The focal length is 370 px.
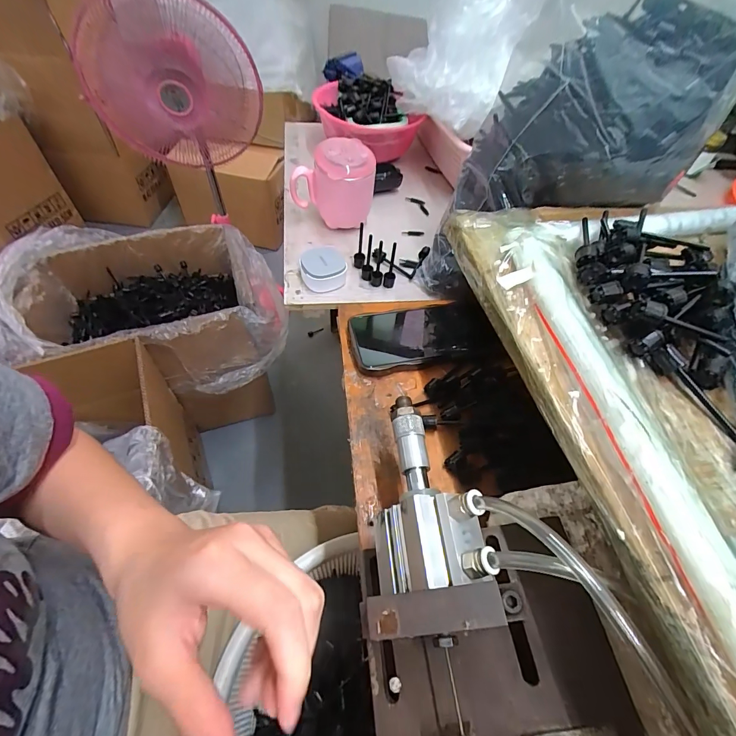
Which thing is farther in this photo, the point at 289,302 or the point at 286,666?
the point at 289,302

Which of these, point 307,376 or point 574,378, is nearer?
point 574,378

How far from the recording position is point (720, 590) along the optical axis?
15.3 centimetres

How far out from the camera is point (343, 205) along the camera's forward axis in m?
0.505

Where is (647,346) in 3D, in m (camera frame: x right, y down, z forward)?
(0.172, -0.013, 0.230)

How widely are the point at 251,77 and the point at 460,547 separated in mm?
1020

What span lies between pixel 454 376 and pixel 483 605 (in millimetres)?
226

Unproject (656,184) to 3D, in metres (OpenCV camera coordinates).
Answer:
(0.266, -0.169, 0.343)

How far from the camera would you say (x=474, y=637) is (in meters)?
0.238

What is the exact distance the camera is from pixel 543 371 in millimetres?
234

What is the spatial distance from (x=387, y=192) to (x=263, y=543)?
0.567 meters

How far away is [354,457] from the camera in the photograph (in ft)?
1.129

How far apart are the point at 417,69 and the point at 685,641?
654 mm

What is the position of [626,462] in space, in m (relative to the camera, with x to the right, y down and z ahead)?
(0.132, 0.048, 0.190)

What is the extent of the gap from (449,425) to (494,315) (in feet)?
0.410

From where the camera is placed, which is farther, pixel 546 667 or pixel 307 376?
pixel 307 376

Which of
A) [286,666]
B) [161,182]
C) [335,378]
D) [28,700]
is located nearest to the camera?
[286,666]

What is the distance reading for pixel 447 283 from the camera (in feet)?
1.503

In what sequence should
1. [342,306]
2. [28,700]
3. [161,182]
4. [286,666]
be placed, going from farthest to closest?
[161,182] > [342,306] > [28,700] > [286,666]

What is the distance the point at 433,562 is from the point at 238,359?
773 mm

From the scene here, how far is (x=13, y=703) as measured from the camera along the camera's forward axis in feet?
0.672

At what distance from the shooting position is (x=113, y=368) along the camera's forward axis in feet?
2.515

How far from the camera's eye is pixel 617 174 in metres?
0.315
